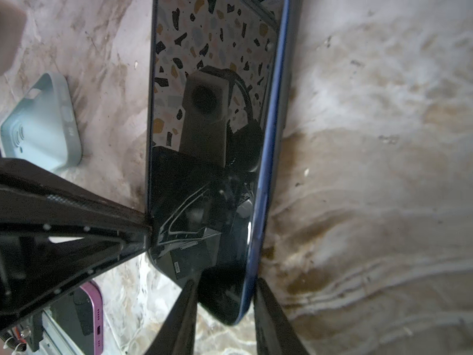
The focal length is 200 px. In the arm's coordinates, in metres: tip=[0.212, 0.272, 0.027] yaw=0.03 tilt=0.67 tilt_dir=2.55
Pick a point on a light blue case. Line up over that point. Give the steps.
Light blue case: pixel (41, 123)
Going straight down, the gripper lands at: (224, 289)
Error right in the image ≈ -0.211 m
Error up in the image ≈ 0.089 m
Image right, in the arm's axes = (cos(yaw), sin(yaw)) = (cos(0.03), sin(0.03)) = (1.000, 0.030)
Image up, in the arm's axes = (-sin(yaw), cos(yaw)) = (-0.030, 1.000)
Move = error right × image right + error up × image up = -0.211 × (1.000, 0.030) + 0.089 × (-0.030, 1.000) = (-0.214, 0.083) m
Target = tip + move = (0.212, 0.272) + (-0.214, 0.083) = (-0.002, 0.355) m
Length of the move = √((-0.214)² + 0.083²) = 0.230 m
Lined up to begin with (within 0.02 m)? 0.230 ≥ 0.02, so no
